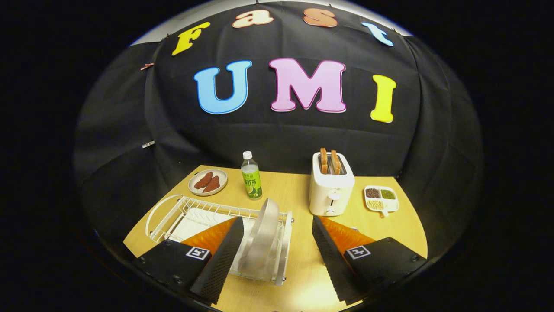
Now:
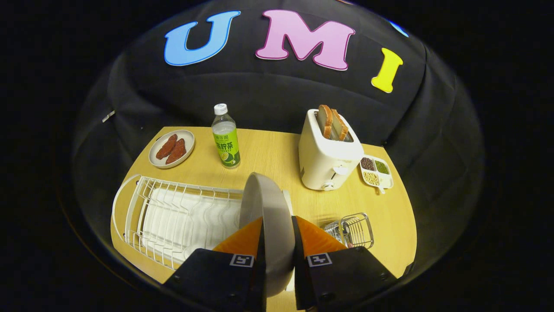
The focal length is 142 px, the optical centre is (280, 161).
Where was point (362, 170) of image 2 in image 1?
[367, 198]
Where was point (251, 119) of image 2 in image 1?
[271, 163]
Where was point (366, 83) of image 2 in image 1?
[367, 119]
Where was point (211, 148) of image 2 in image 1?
[240, 185]
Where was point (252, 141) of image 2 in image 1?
[272, 181]
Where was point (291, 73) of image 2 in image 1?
[299, 122]
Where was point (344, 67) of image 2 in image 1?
[343, 108]
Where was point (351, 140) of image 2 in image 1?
[345, 173]
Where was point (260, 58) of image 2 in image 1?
[275, 111]
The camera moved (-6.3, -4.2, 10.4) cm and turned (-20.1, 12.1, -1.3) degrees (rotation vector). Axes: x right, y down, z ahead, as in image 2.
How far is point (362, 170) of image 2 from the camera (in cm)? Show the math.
Match in image 1: (367, 198)
Lens distortion: too large to triangulate
Depth ≈ 43.3 cm
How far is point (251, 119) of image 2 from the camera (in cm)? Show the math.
Match in image 1: (271, 163)
Lens distortion: too large to triangulate
Depth ≈ 56.4 cm
